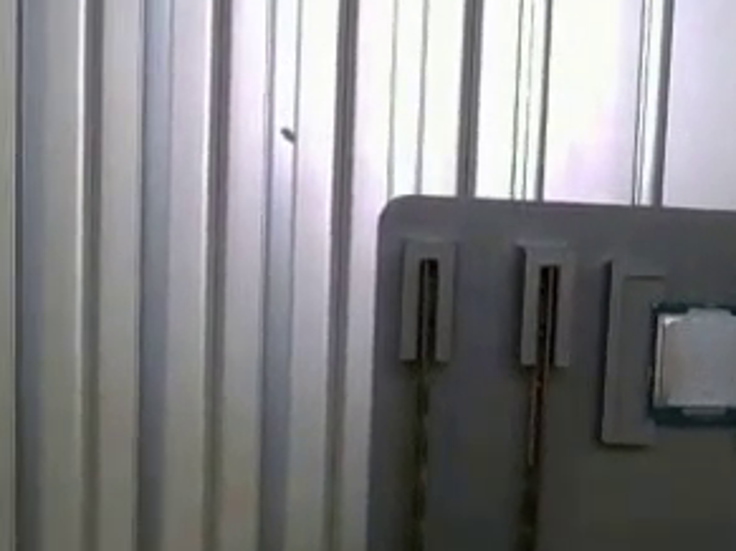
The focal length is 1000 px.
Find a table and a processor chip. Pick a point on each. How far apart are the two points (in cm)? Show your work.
Table: pixel (115, 342), depth: about 32.4 cm
Processor chip: pixel (701, 360), depth: about 31.2 cm
Offset in the image plane: about 18.8 cm
Depth offset = 32.4 - 31.2 = 1.2 cm
Straight-line distance = sqrt(offset in the image plane^2 + depth offset^2) = sqrt(18.8^2 + 1.2^2) = 18.8 cm
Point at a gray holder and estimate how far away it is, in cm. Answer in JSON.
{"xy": [722, 544], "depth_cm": 32.9}
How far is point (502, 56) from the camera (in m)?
0.320
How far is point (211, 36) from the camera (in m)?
0.315
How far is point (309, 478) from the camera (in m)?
0.330
